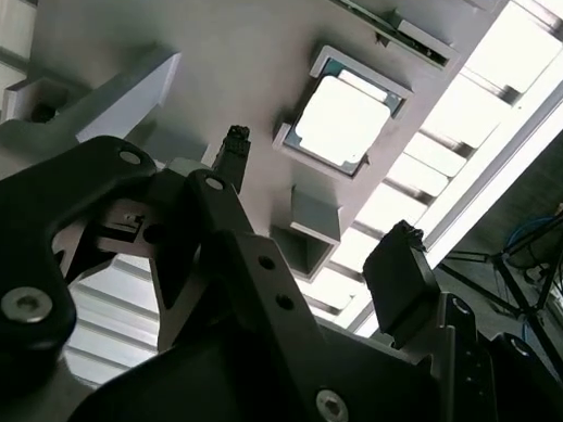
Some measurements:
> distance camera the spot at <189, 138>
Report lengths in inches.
10.5in
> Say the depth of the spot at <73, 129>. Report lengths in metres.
0.140m
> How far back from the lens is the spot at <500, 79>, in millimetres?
247mm
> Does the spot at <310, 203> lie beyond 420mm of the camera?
No
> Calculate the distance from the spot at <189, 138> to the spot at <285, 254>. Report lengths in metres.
0.095m
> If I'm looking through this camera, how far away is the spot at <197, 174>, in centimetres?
11.2cm
